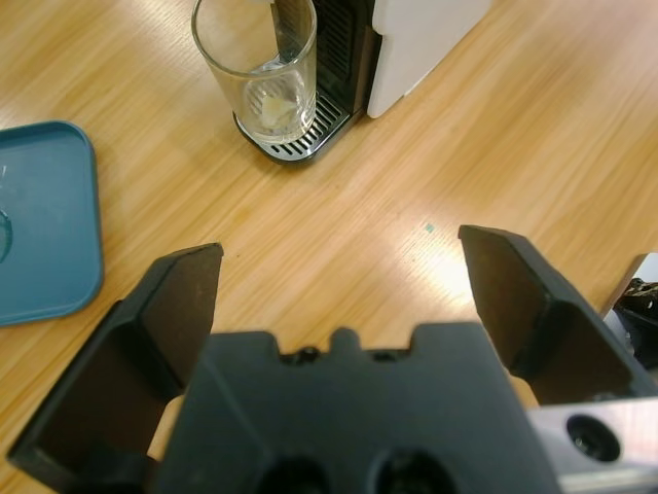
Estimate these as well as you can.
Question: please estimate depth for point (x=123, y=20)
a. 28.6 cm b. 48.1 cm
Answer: a

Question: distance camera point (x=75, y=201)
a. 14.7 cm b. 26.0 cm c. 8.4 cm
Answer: b

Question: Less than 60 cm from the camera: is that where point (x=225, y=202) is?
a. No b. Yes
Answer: b

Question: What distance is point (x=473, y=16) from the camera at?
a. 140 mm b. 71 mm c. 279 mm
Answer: c

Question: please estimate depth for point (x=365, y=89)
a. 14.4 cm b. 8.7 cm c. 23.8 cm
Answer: c

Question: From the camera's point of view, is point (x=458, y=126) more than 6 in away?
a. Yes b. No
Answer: a

